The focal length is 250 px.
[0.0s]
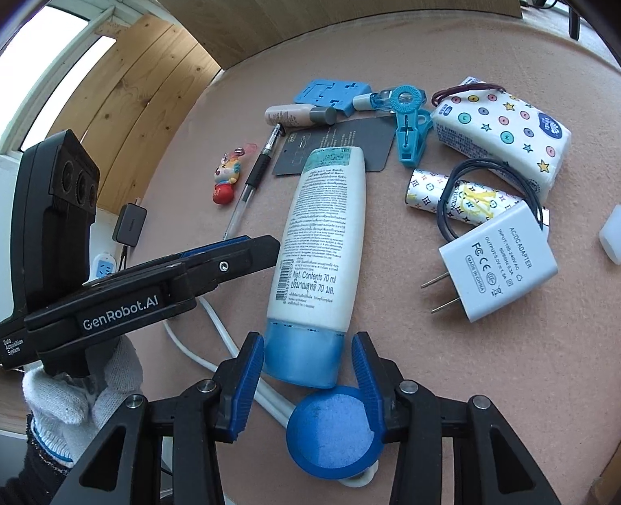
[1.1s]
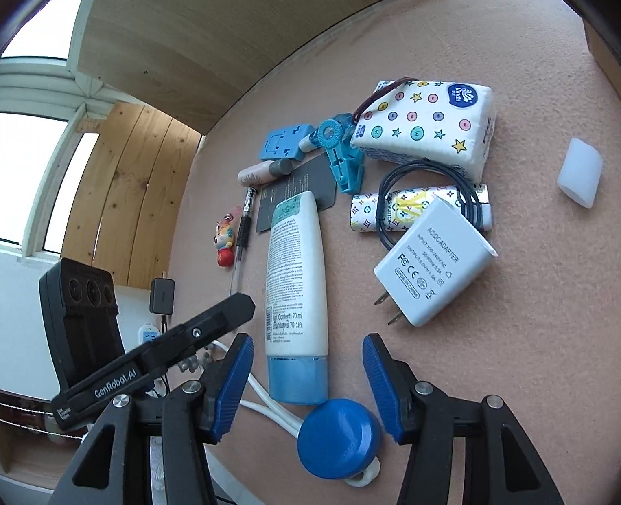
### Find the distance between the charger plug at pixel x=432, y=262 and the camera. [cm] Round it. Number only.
9

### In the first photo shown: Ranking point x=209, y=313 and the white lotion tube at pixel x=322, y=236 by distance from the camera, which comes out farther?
point x=209, y=313

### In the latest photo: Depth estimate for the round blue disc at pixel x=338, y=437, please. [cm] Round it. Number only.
10

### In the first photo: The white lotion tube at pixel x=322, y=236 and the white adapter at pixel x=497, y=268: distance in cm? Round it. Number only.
8

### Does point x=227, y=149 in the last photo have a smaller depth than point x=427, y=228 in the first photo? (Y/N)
N

